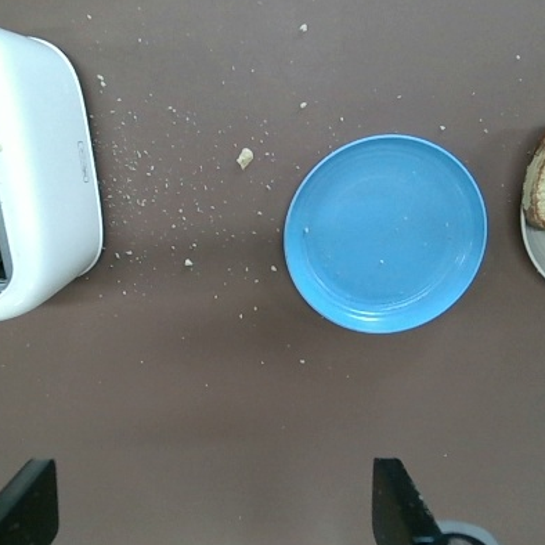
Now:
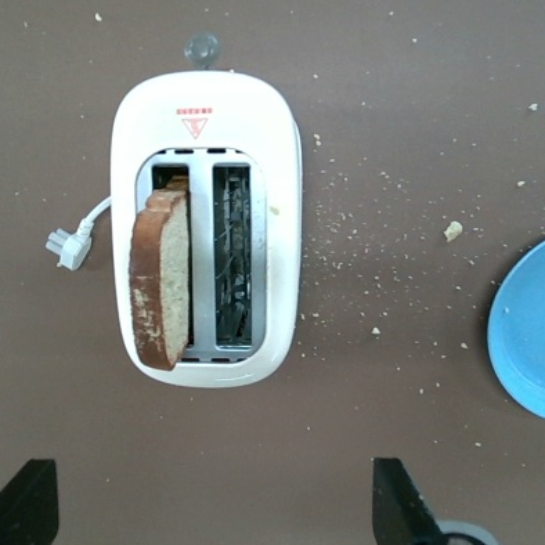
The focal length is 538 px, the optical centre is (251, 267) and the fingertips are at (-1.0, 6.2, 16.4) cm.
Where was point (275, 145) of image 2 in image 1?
out of view
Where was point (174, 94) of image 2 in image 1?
out of view
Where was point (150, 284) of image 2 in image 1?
out of view
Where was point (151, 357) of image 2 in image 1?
out of view
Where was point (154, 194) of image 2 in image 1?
out of view
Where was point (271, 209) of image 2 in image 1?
out of view
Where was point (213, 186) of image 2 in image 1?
out of view
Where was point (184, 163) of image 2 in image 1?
out of view
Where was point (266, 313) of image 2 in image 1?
[9, 246]
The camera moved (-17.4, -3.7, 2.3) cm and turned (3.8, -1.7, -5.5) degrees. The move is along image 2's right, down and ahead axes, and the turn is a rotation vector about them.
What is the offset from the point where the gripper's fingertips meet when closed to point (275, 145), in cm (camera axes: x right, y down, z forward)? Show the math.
In image 1: out of view, so can't triangulate
Estimated depth: about 35.4 cm
Right of the camera = (x - centre x) * depth / focal length = (275 - 251) * 35.4 / 538 = 1.6 cm
Down from the camera = (y - centre y) * depth / focal length = (145 - 267) * 35.4 / 538 = -8.0 cm
From the fingertips = (right, down, depth) - fingertips = (1.6, -8.0, 35.4) - (-1.0, 6.2, 16.4) = (2.6, -14.2, 19.0) cm
Would the fingertips close on that exact spot? no
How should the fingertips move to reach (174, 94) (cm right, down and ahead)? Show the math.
In image 1: out of view, so can't triangulate
Estimated depth: about 34.8 cm
Right of the camera = (x - centre x) * depth / focal length = (174 - 251) * 34.8 / 538 = -5.0 cm
Down from the camera = (y - centre y) * depth / focal length = (94 - 267) * 34.8 / 538 = -11.2 cm
From the fingertips = (right, down, depth) - fingertips = (-5.0, -11.2, 34.8) - (-1.0, 6.2, 16.4) = (-4.0, -17.4, 18.4) cm
Would the fingertips close on that exact spot? no
